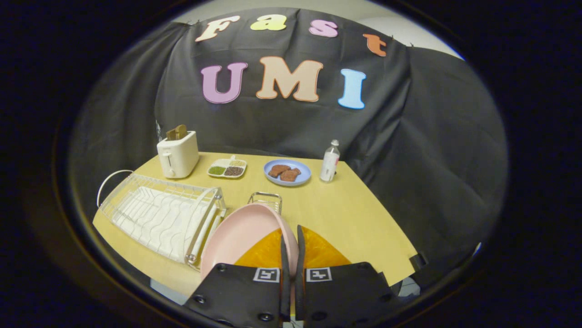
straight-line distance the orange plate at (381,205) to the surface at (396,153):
Can't see any orange plate
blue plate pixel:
(287,172)
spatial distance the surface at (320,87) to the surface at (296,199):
0.719 metres
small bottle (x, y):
(330,161)
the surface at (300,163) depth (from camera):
0.706 metres
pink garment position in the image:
No pink garment in view
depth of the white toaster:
0.442 metres
